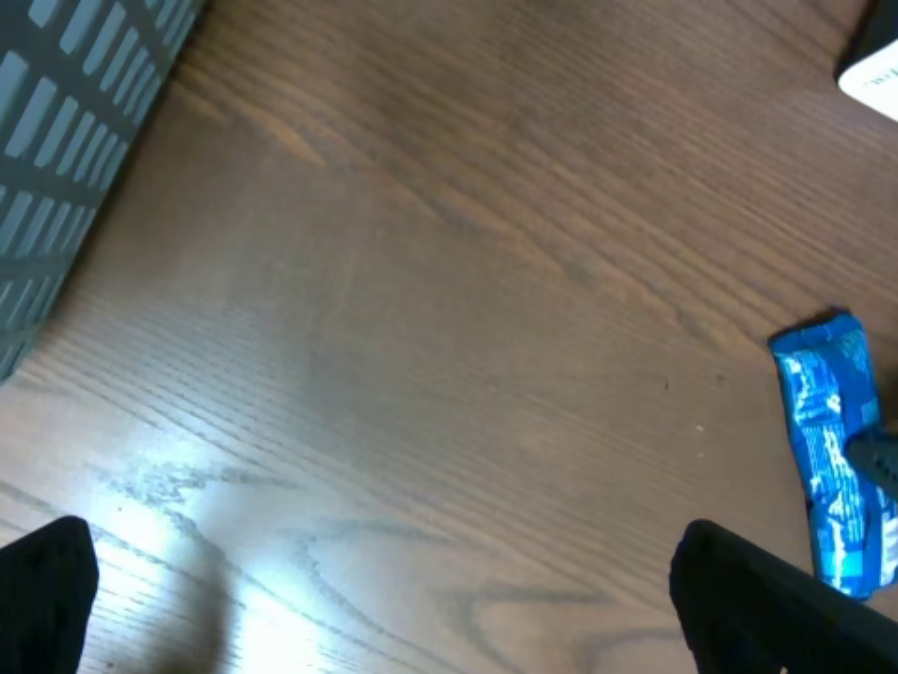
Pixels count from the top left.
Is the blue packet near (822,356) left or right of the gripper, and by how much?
right by 28.8 centimetres
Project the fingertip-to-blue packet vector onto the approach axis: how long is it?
27.7 centimetres
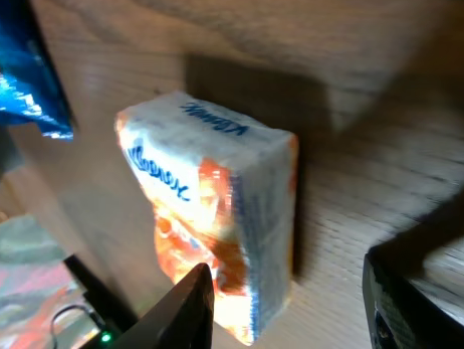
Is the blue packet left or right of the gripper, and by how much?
left by 14.8 centimetres
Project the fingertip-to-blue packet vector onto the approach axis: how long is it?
10.9 centimetres
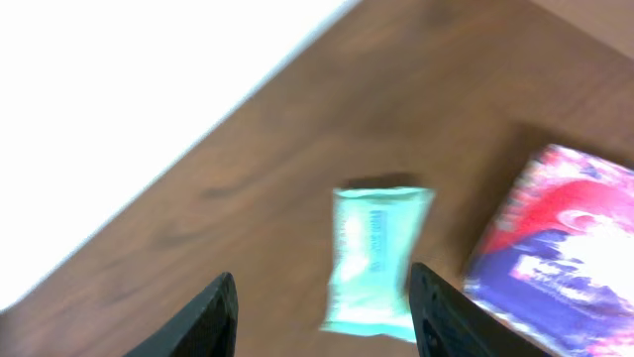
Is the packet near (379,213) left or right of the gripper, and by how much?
right by 6.0 centimetres
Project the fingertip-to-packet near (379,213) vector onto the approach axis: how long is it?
18.6 centimetres
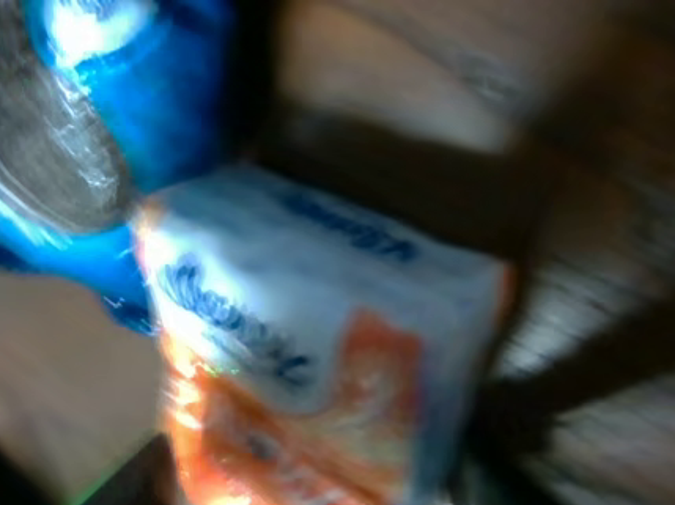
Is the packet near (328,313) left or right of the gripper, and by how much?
right by 0.4 centimetres
